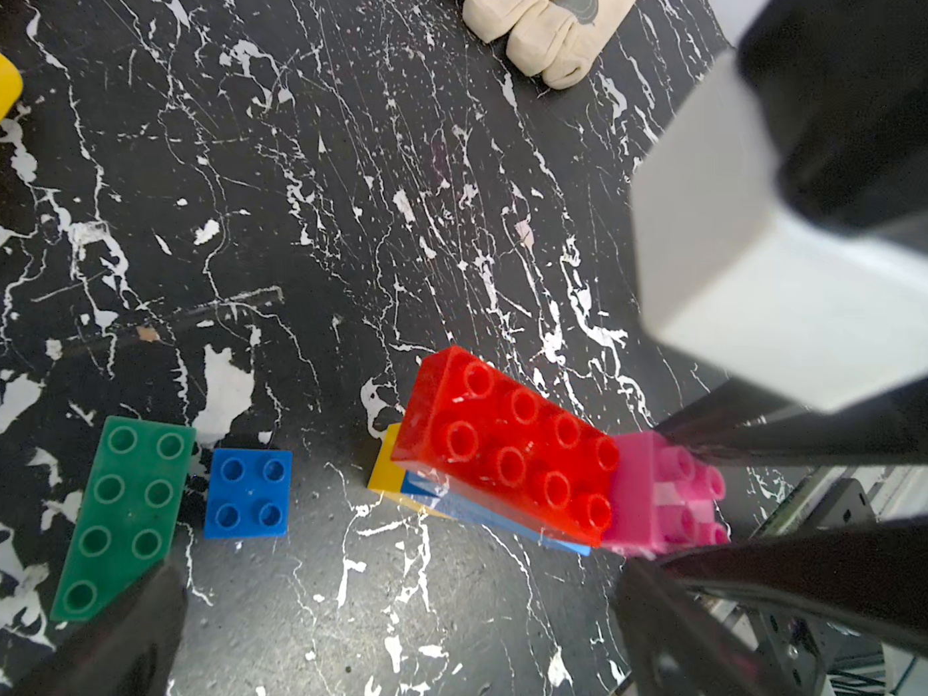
> If you stood behind the camera looking the way it points, which hand would be on the side of the green brick at (x=122, y=534): right or left?
left
> Is the right half of the image free of the green brick at (x=122, y=534)?
yes
